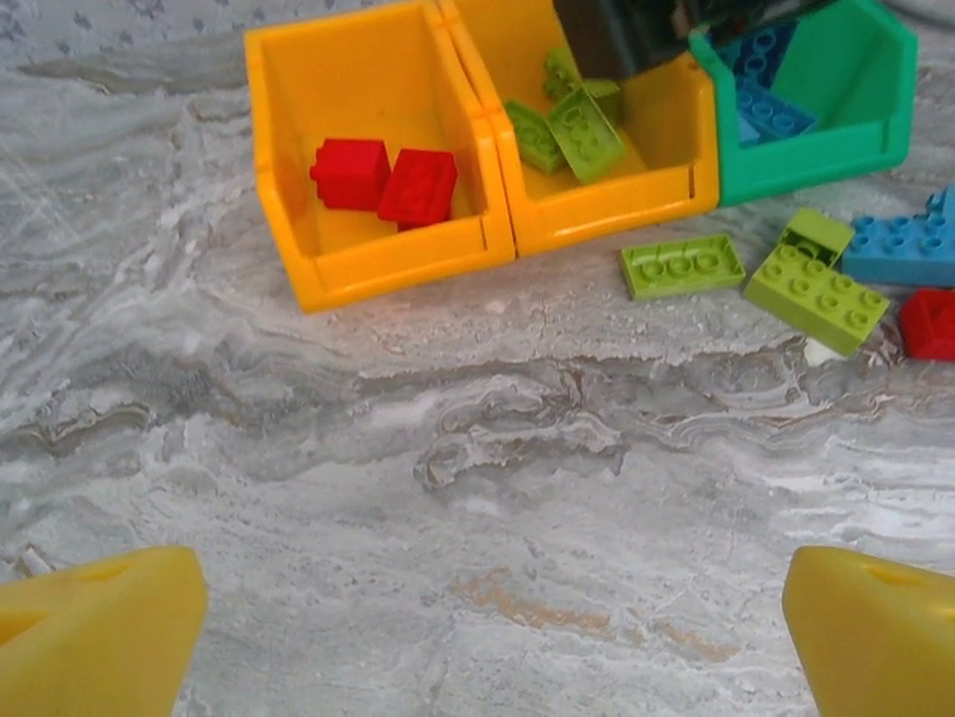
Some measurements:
how far and which way, in camera directions (left/right, up/down, forward/back), is the blue brick at (906, 250) from the lime green brick at (816, 299)? Answer in centimetres.
Answer: 5 cm right, 3 cm up and 0 cm forward
Horizontally in the photo, is the path from the red lego at (349, 171) to the lime green brick at (816, 299) to the right or to the left?
Answer: Right
So the gripper's too far from the red lego at (349, 171) — which way should it move in the image, up or down?
Answer: Up
Is a 13 cm forward movement of the gripper going to undershoot the red lego at (349, 171) with the fingertips? Reply YES or NO.
Answer: YES
